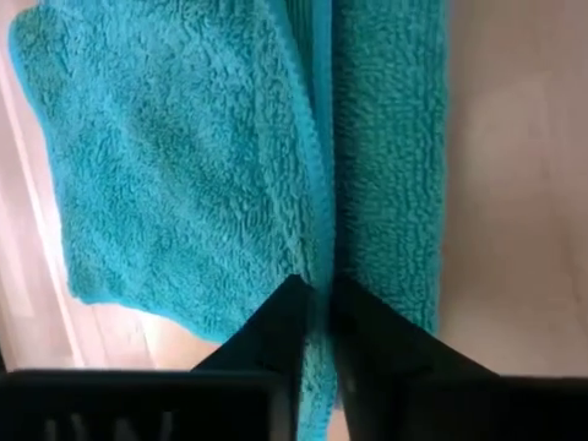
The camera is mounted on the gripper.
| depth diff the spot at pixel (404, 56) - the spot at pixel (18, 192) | -16.0 centimetres |
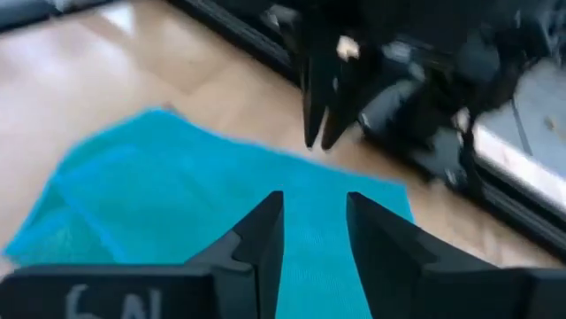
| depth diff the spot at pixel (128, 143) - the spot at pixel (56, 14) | -4.8 centimetres |
